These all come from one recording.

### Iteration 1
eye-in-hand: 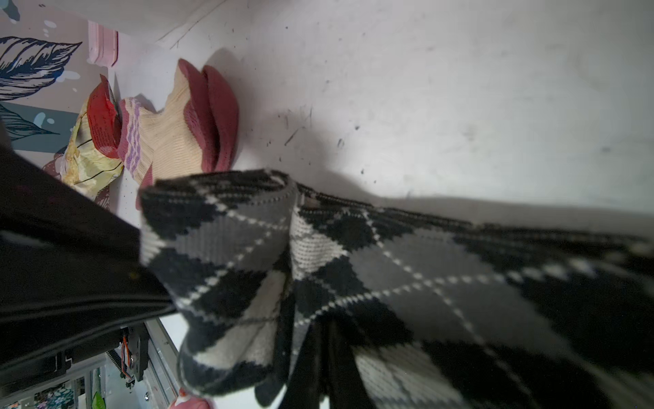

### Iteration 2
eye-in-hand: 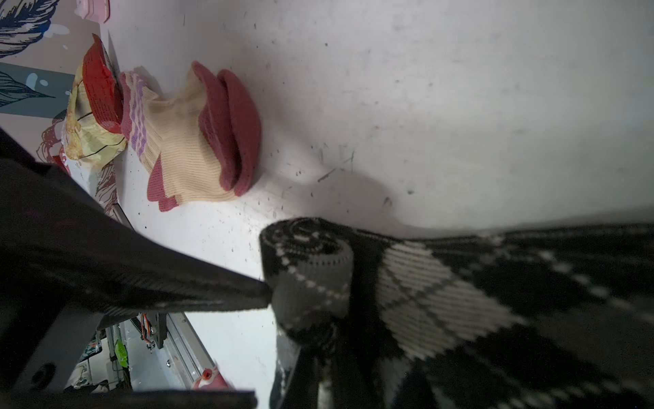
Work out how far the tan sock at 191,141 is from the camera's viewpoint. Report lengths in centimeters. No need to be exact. 18 centimetres
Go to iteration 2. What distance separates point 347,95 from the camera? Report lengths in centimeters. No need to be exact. 9 centimetres
